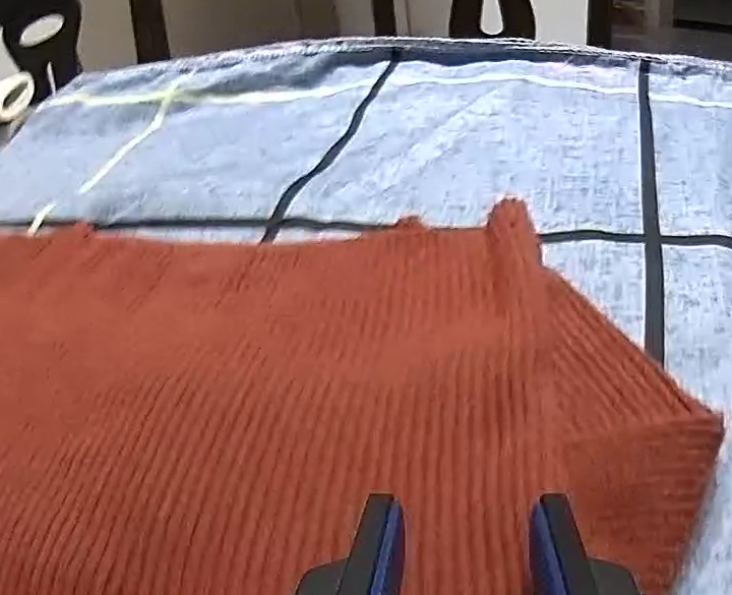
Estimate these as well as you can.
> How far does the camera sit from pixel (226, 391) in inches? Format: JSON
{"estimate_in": 7.5}
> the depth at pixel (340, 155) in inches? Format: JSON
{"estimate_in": 12.8}
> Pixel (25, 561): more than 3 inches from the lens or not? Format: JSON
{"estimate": true}
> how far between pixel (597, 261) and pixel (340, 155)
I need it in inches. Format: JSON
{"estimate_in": 6.1}
